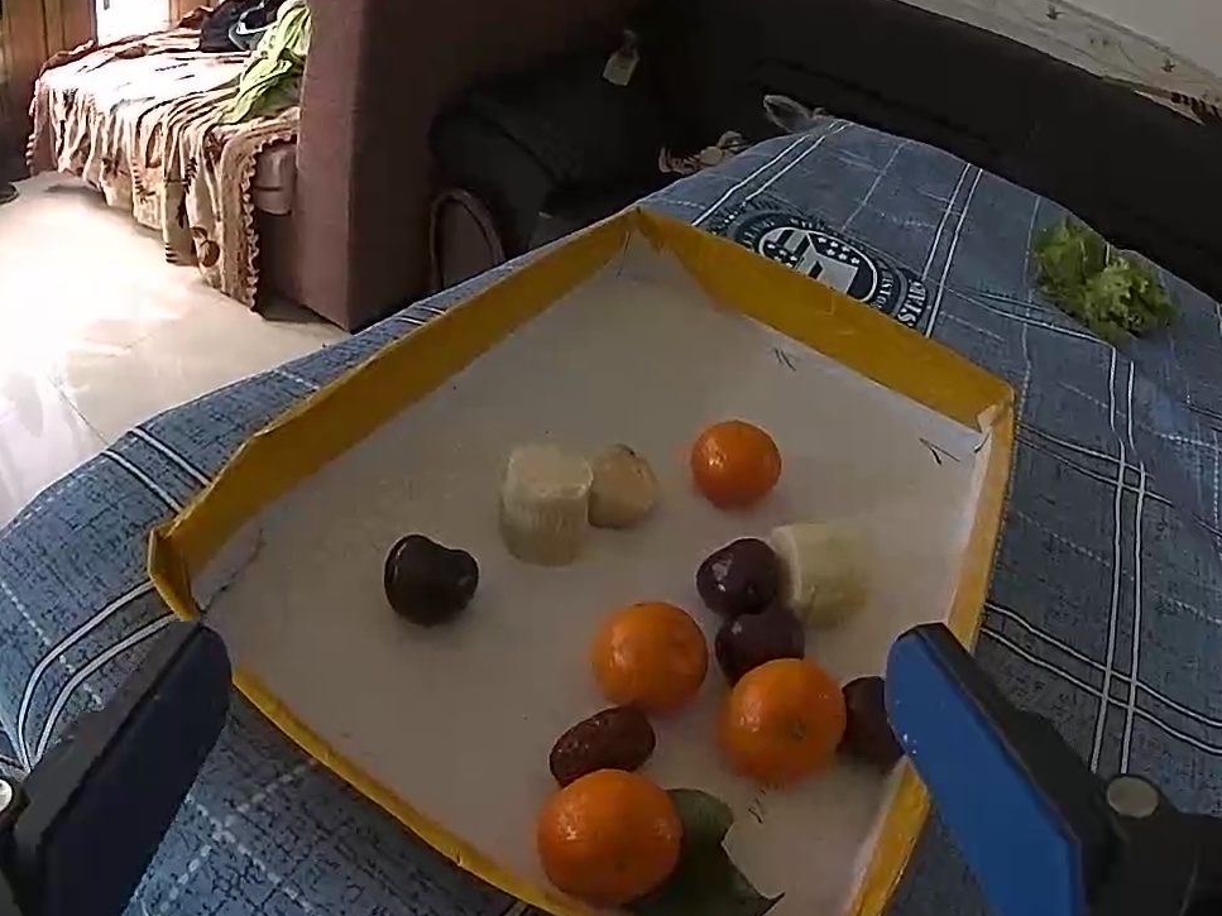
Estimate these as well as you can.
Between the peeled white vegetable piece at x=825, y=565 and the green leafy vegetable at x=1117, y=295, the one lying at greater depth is the green leafy vegetable.
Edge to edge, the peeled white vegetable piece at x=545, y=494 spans 3 cm.
